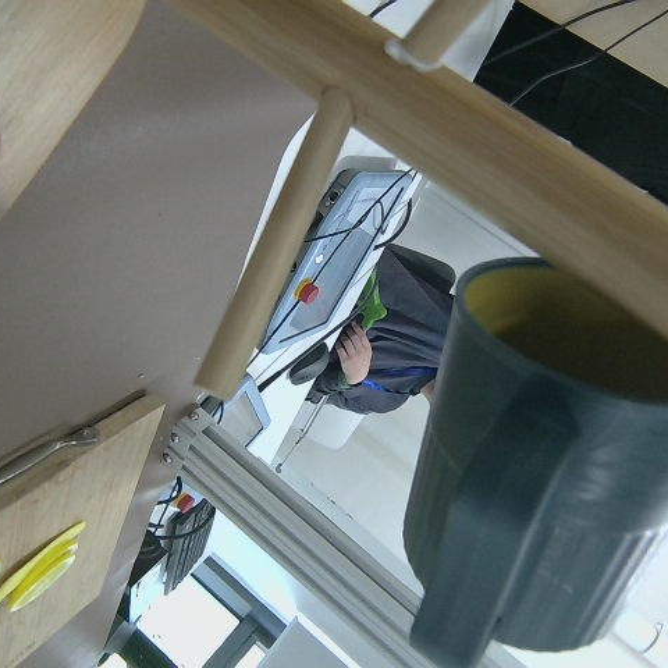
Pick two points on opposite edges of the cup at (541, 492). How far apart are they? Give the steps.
Physical size ≈ 6.9 cm
Edge pixels: (428, 419), (646, 561)
Size in pixels = √((646 - 428)² + (561 - 419)²) = 260 px
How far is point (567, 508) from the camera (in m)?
0.157
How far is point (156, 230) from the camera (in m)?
0.366
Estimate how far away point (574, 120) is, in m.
1.197
